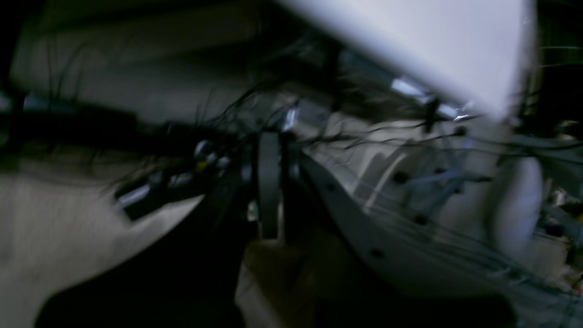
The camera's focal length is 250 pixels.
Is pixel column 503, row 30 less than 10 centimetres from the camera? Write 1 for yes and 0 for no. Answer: 0
